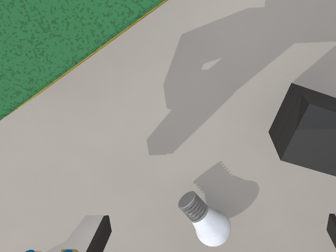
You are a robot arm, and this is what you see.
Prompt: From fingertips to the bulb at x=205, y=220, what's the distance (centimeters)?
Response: 1.6cm.

